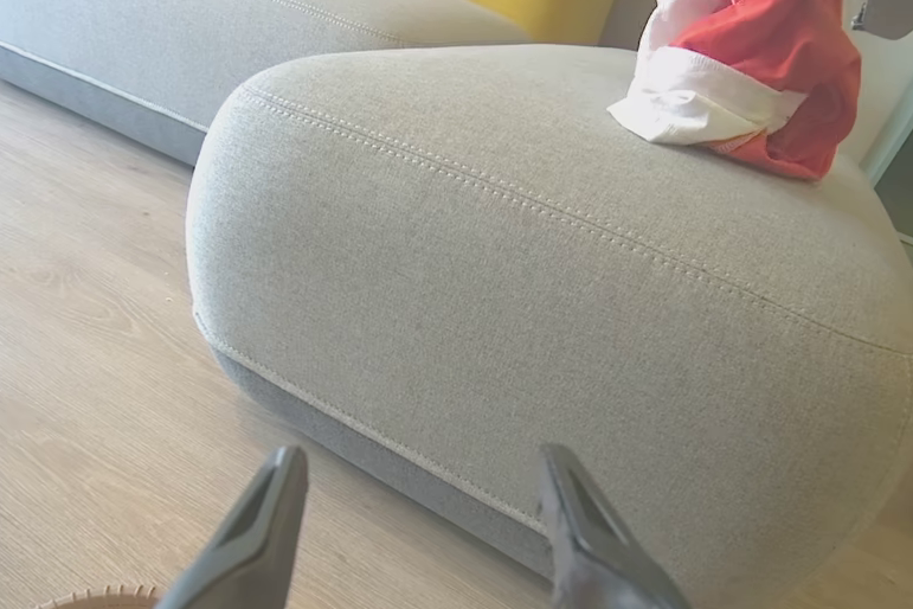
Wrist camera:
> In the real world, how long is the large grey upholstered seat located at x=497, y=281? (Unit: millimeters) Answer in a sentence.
Tip to tip, the large grey upholstered seat located at x=497, y=281 measures about 535 mm.
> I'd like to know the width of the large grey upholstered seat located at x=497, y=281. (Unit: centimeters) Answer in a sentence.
In reality, the large grey upholstered seat located at x=497, y=281 is 34 cm wide.
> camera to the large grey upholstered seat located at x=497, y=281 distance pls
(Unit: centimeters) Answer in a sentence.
The large grey upholstered seat located at x=497, y=281 sits 38 cm from the camera.
